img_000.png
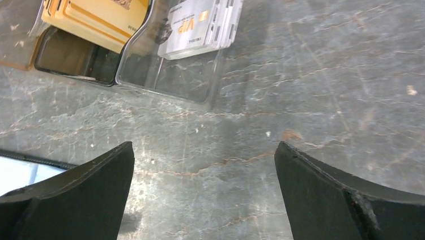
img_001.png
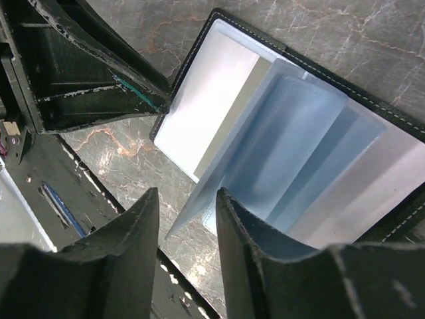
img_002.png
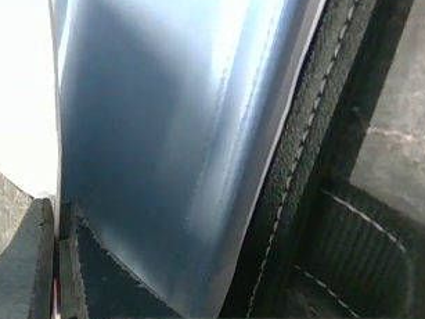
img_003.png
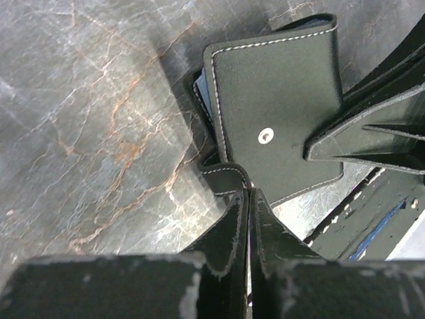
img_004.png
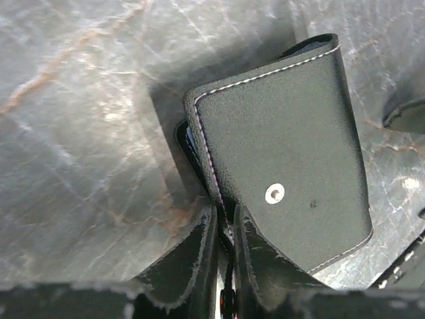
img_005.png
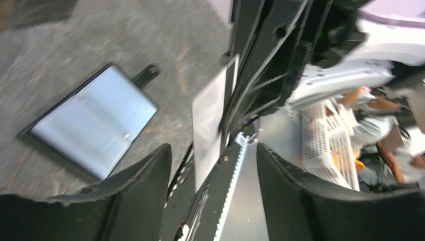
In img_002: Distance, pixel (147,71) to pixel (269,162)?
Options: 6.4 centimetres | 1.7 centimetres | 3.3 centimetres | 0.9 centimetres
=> 3.3 centimetres
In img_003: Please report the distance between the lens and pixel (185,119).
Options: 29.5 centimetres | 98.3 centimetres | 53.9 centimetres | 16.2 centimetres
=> 16.2 centimetres
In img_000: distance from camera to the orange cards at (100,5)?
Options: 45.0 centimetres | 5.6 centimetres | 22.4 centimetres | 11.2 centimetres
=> 22.4 centimetres
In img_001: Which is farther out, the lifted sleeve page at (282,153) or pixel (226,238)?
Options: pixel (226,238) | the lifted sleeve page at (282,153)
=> the lifted sleeve page at (282,153)
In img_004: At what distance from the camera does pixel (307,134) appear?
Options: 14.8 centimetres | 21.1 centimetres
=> 14.8 centimetres
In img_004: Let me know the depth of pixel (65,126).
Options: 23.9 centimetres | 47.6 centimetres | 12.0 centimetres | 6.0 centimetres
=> 12.0 centimetres
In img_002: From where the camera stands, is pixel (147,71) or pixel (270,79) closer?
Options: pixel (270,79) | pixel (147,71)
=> pixel (270,79)
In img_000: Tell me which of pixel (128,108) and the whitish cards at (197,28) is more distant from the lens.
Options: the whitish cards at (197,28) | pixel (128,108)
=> pixel (128,108)
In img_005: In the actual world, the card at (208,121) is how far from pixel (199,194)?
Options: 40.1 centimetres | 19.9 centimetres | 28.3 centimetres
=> 28.3 centimetres
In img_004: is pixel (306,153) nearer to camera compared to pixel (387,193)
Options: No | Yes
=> Yes
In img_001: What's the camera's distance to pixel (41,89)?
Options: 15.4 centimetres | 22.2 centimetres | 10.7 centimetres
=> 15.4 centimetres
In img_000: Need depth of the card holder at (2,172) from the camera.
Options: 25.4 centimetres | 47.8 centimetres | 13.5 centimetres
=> 25.4 centimetres
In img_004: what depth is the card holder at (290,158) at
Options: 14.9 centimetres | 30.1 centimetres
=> 14.9 centimetres
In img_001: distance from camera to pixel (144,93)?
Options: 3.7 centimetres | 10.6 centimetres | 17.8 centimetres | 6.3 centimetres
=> 17.8 centimetres
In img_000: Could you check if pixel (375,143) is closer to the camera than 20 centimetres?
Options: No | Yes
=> No
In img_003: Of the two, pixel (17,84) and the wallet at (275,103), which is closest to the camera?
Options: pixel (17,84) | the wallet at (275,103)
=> pixel (17,84)
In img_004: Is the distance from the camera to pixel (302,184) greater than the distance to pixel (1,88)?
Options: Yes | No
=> Yes
